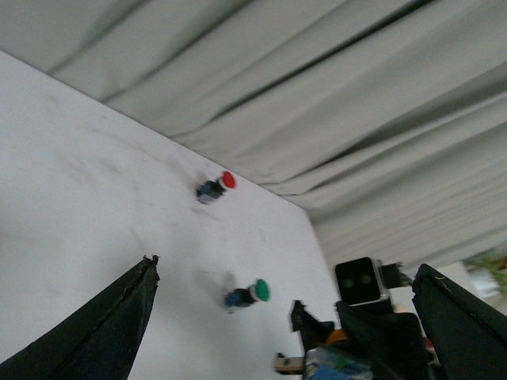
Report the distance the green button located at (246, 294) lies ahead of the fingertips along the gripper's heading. approximately 28.9 centimetres
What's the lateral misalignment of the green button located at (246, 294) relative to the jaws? left 1.9 centimetres
